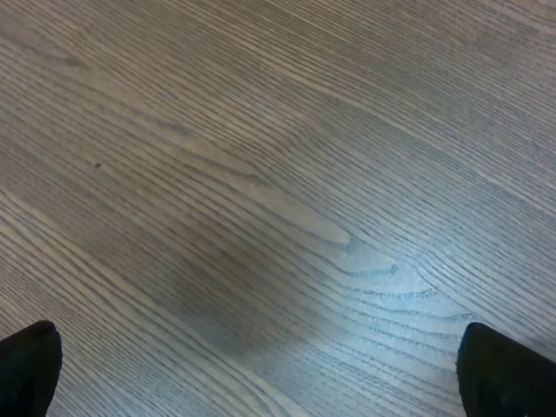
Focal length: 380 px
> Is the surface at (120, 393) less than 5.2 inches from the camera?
No.
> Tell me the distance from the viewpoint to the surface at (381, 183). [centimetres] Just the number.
28.6
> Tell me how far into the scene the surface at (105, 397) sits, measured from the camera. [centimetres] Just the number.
27.0
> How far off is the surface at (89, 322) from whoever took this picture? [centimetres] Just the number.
27.7
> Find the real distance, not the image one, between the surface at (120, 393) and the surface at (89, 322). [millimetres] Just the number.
57
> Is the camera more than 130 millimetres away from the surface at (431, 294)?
Yes.
